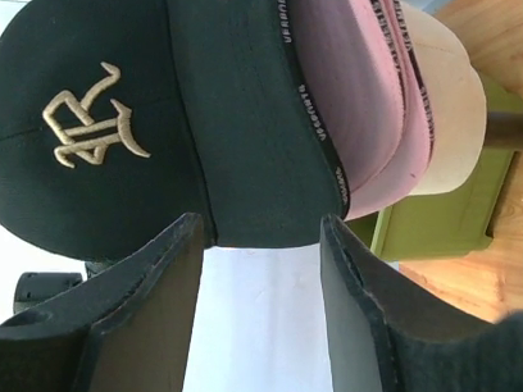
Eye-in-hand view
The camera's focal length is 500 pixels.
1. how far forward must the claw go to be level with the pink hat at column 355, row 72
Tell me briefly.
About 5.9 cm.
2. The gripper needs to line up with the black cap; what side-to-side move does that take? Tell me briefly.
Roughly 5.3 cm to the left.
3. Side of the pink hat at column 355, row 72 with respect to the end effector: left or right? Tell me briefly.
It's right for the pink hat at column 355, row 72.
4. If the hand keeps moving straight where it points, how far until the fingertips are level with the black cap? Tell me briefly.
Around 7.9 cm forward.
